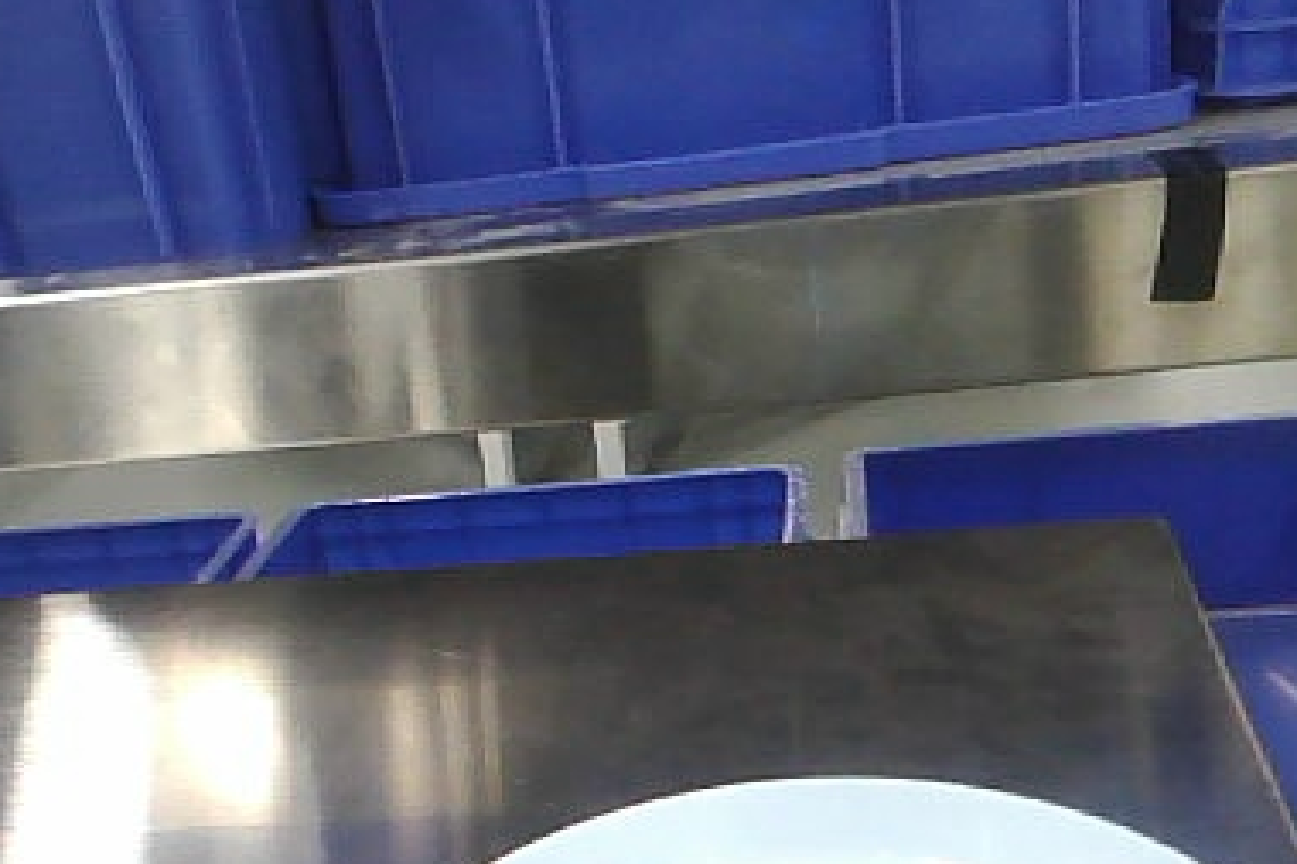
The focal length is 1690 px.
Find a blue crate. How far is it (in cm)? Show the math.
Location: (551, 35)
Opposite edges: (336, 48), (1164, 12)
Size in pixels = √((1164 − 336)² + (48 − 12)²) = 829 px
Real size ≈ 32.7 cm
Distance from the camera = focal length × real size / size in pixels = 1690 × 32.7 / 829 = 66.7 cm
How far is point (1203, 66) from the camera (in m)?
0.685
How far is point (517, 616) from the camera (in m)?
0.537
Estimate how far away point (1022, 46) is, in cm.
67.1
